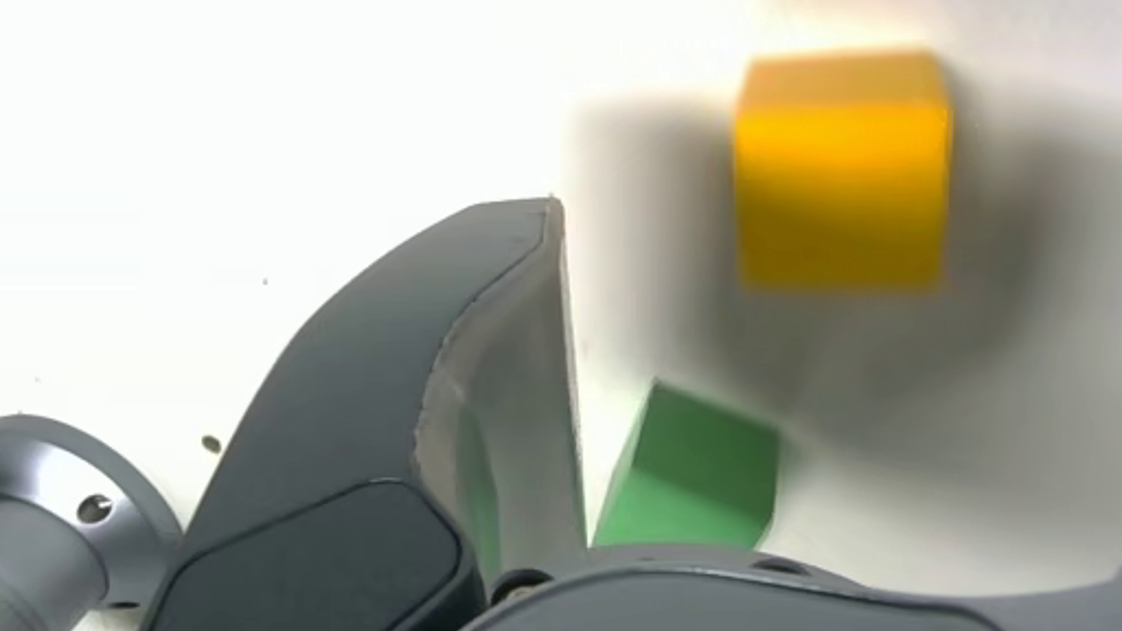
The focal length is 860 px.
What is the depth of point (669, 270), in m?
0.23
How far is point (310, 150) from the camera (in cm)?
24.7
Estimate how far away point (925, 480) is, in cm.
24.8
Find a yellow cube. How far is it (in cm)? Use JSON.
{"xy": [840, 136], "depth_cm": 16.6}
